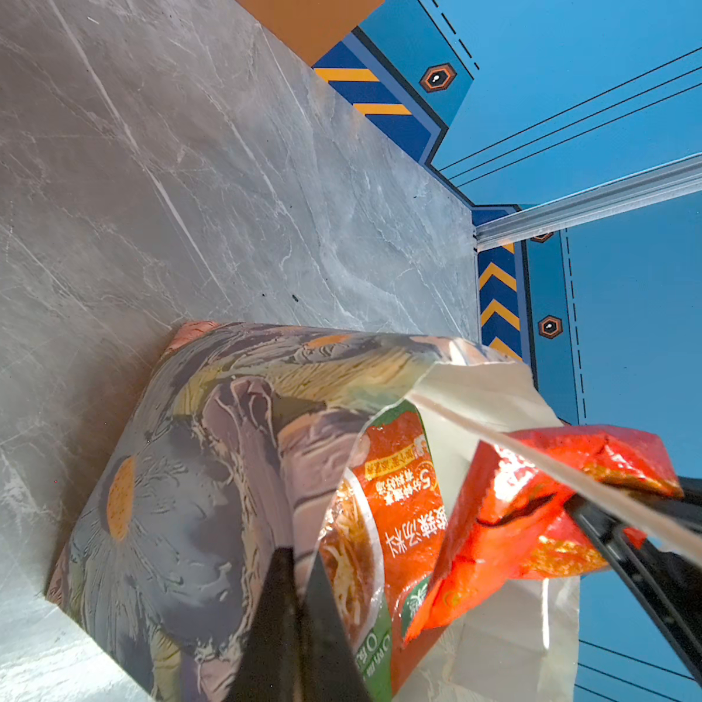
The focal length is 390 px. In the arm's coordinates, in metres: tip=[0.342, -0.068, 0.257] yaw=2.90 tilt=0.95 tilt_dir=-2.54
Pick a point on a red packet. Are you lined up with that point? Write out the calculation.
Red packet: at (498, 547)
Where the gripper would land if lowered vertically: (241, 551)
Offset right in the picture ≈ 0.091 m
Offset up in the picture ≈ -0.010 m
Picture right, in the arm's axes = (cos(yaw), sin(yaw)) = (cos(2.90), sin(2.90)) = (-0.971, 0.239)
Picture up, in the arm's axes = (-sin(yaw), cos(yaw)) = (-0.239, -0.971)
Move = offset right · picture right + offset up · picture up = 0.091 · (-0.971, 0.239) + (-0.010) · (-0.239, -0.971) = (-0.086, 0.031) m
New position = tip + move = (0.342, -0.068) + (-0.086, 0.031) = (0.256, -0.037) m
Length of the move = √((-0.086)² + 0.031²) = 0.091 m
Lined up (within 0.02 m)? 0.091 ≥ 0.02, so no
